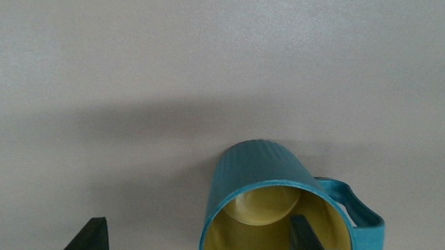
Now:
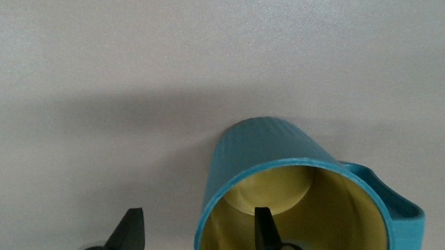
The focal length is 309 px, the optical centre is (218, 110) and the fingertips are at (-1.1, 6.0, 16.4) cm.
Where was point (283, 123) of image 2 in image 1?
[273, 146]
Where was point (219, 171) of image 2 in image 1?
[219, 185]
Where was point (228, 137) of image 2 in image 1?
[226, 158]
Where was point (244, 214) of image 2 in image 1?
[241, 224]
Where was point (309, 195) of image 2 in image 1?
[297, 207]
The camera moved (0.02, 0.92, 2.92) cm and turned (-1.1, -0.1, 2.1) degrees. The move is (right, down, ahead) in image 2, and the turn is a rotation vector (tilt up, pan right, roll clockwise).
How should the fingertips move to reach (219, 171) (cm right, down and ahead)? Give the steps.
Match in image 1: (219, 185)
Lens distortion: small
With the camera's turn undone = (219, 185) rotated by (1.1, 0.1, -2.1) degrees = (222, 179)
Disparity in y = 179 - 171 = 8 px, too small to triangulate
Depth ~ 14.5 cm
Right of the camera = (x - centre x) * depth / focal length = (219 - 218) * 14.5 / 309 = 0.0 cm
Down from the camera = (y - centre y) * depth / focal length = (171 - 110) * 14.5 / 309 = 2.9 cm
Offset = (right, down, depth) - fingertips = (0.0, 2.9, 14.5) - (-1.1, 6.0, 16.4) = (1.1, -3.1, -1.9) cm
Would the fingertips close on that exact spot? no
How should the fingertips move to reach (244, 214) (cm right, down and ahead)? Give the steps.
Match in image 1: (241, 224)
Lens distortion: small
With the camera's turn undone = (241, 224) rotated by (1.1, 0.1, -2.1) degrees = (245, 216)
Disparity in y = 216 - 214 = 2 px, too small to triangulate
Depth ~ 21.3 cm
Right of the camera = (x - centre x) * depth / focal length = (244 - 218) * 21.3 / 309 = 1.8 cm
Down from the camera = (y - centre y) * depth / focal length = (214 - 110) * 21.3 / 309 = 7.2 cm
Offset = (right, down, depth) - fingertips = (1.8, 7.2, 21.3) - (-1.1, 6.0, 16.4) = (2.9, 1.2, 4.9) cm
Would the fingertips close on that exact spot? no
